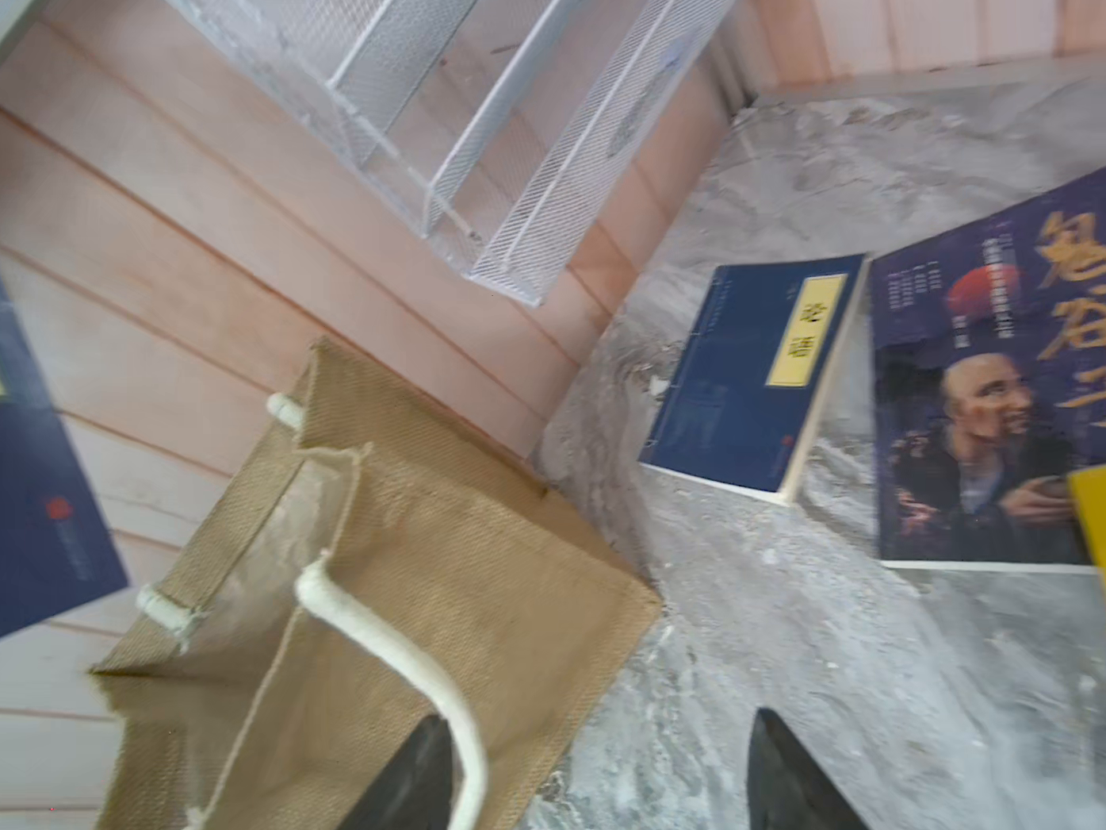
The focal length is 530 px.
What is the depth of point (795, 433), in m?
0.371
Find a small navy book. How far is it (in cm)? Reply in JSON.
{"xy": [737, 418], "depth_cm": 40.7}
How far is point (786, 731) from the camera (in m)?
0.085
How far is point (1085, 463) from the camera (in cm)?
27.1
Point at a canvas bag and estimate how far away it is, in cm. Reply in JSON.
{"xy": [377, 508], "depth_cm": 23.3}
